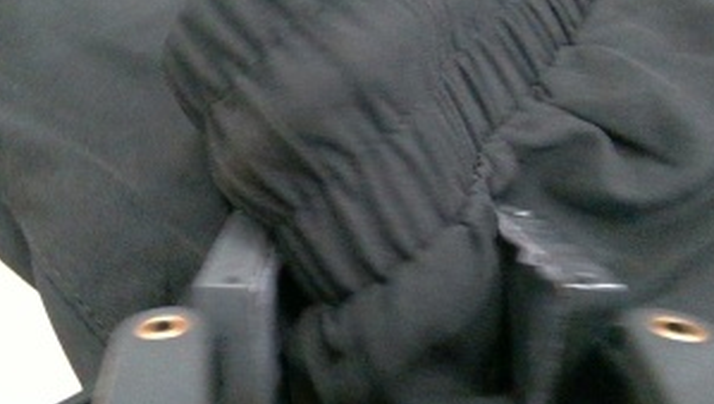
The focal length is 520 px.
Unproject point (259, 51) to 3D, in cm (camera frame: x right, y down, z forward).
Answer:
(-1.6, -2.5, 8.7)

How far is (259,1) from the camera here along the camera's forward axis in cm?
8.7

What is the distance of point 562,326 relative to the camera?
0.230 ft

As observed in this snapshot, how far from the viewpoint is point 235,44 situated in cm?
8.7

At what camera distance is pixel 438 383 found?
8.5 cm

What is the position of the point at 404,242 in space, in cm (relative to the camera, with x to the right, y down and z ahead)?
(0.8, 0.7, 8.7)

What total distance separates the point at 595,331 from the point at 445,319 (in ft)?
0.072

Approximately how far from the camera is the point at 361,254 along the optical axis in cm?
8.6

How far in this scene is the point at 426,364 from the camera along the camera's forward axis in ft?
0.278

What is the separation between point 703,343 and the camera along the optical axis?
0.065 m

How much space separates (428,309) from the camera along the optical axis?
0.083 metres

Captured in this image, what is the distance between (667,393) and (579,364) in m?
0.015

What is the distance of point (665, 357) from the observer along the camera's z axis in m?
0.063

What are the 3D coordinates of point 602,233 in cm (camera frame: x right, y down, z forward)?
(7.6, 1.0, 16.3)
